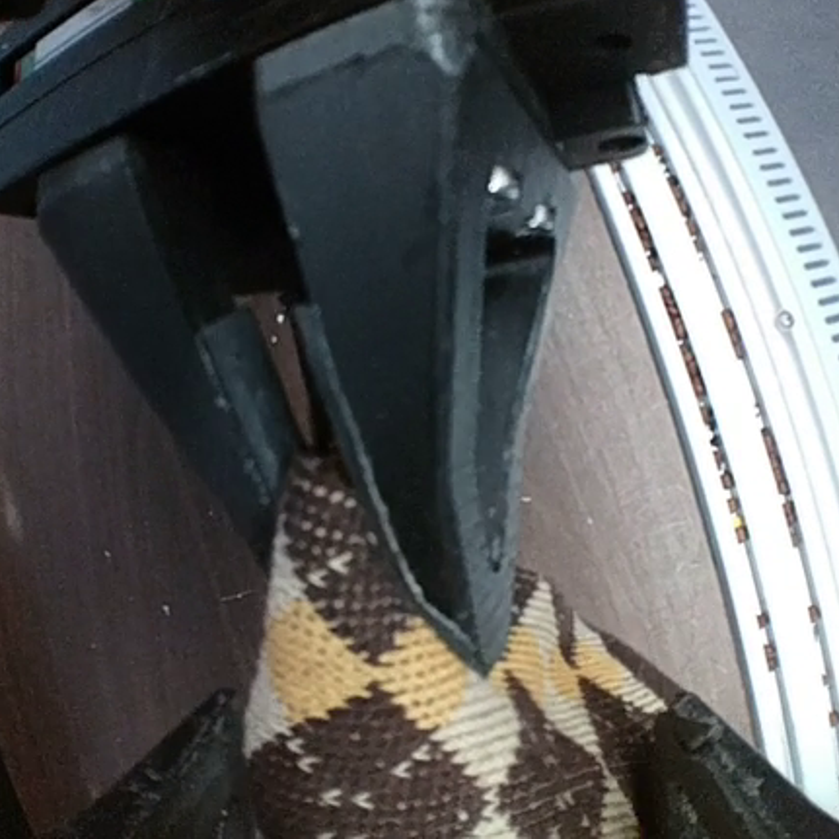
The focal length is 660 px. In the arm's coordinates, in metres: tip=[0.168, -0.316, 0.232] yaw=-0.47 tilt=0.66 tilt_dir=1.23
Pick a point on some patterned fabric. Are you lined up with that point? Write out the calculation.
Patterned fabric: pixel (376, 736)
Going straight down, the gripper lands at: (454, 731)
Offset right in the image ≈ -0.005 m
Offset up in the image ≈ 0.008 m
Image right, in the arm's axes = (cos(yaw), sin(yaw)) = (cos(-0.47), sin(-0.47)) = (0.892, -0.453)
Image up, in the arm's axes = (-sin(yaw), cos(yaw)) = (0.453, 0.892)
Move = offset right · image right + offset up · image up = -0.005 · (0.892, -0.453) + 0.008 · (0.453, 0.892) = (-0.001, 0.009) m
New position = tip + move = (0.168, -0.316) + (-0.001, 0.009) = (0.167, -0.307) m
Distance to move = √((-0.001)² + 0.009²) = 0.009 m
Lined up (within 0.02 m)? 0.009 < 0.02, so yes
